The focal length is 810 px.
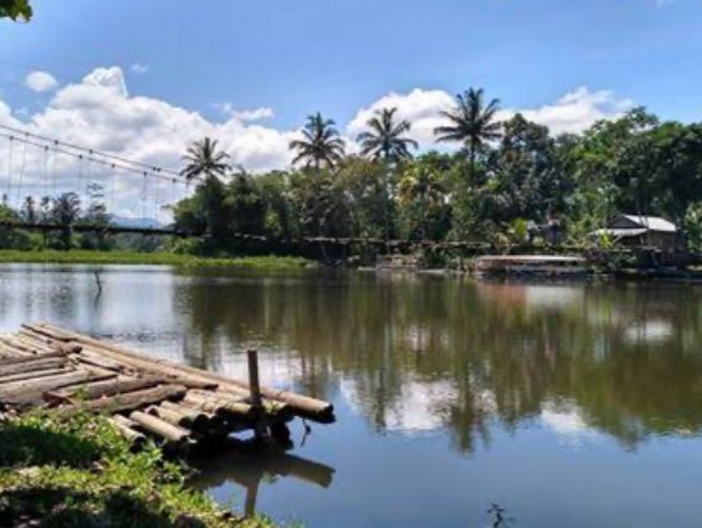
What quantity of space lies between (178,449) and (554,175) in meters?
70.6

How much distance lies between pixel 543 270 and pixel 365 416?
159 ft

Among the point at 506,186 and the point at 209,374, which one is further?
the point at 506,186

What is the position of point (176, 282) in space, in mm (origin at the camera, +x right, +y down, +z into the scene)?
(-10569, 1098, 49187)

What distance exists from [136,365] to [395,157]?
62626 mm

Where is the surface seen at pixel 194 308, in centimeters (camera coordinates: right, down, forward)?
(-621, 178, 3227)

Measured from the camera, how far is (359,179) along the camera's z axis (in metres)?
72.2

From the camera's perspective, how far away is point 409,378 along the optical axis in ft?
59.0

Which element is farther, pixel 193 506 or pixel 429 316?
pixel 429 316

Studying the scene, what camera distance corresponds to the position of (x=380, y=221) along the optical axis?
75.1 meters

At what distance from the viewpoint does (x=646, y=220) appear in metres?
66.6

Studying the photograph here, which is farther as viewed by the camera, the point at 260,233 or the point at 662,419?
the point at 260,233

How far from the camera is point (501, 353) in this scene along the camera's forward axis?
2225 centimetres

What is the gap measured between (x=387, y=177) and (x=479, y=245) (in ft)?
47.4

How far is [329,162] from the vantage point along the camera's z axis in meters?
78.4

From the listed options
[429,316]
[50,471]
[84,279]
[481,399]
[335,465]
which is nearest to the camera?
[50,471]

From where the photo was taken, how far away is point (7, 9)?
11.1ft

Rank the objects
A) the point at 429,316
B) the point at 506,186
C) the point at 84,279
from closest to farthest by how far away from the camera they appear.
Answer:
the point at 429,316
the point at 84,279
the point at 506,186

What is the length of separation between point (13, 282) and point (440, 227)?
128 feet

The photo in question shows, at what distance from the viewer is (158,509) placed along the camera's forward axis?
643 cm

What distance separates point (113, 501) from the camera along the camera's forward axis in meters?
6.27

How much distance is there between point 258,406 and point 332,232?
6313cm

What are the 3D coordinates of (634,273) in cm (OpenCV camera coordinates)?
(2070, 70, 5974)
